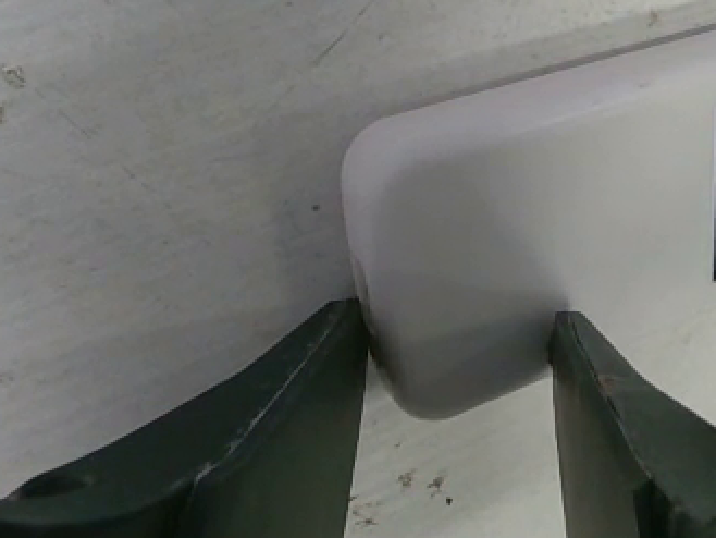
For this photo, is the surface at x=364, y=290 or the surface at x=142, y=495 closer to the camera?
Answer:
the surface at x=142, y=495
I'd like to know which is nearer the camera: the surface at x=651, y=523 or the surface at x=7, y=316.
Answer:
the surface at x=651, y=523
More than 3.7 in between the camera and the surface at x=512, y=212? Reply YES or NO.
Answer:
YES
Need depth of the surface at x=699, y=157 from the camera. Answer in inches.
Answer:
~5.6 in
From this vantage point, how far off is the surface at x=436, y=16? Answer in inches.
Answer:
~5.3 in
